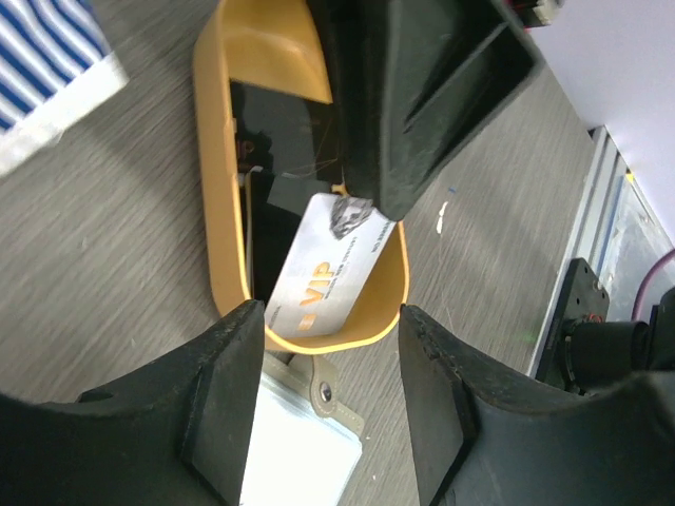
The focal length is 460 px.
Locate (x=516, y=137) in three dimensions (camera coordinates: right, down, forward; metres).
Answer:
(0.170, -0.110, 0.433)

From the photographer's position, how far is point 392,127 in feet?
0.530

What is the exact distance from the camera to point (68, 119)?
0.170 metres

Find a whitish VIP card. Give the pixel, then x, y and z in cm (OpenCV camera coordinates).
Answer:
(327, 274), at (-0.5, 1.1, 22.7)

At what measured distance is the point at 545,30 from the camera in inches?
19.56

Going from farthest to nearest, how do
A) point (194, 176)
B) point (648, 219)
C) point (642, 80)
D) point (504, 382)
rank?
point (648, 219)
point (642, 80)
point (194, 176)
point (504, 382)

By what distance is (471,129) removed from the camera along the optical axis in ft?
0.577

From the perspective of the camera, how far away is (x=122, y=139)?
21.4 centimetres

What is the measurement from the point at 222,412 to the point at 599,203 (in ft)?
1.770

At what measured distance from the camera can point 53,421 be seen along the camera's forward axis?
0.043m

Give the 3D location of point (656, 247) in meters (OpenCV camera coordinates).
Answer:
(0.423, -0.008, 0.599)

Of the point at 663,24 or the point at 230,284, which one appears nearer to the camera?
the point at 230,284

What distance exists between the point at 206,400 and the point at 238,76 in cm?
21.2

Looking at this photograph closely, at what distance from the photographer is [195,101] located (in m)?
0.226

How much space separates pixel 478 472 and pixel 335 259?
0.162 meters

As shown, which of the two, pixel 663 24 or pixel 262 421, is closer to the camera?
pixel 262 421

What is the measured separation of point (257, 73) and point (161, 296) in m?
0.137

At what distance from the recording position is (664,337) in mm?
328
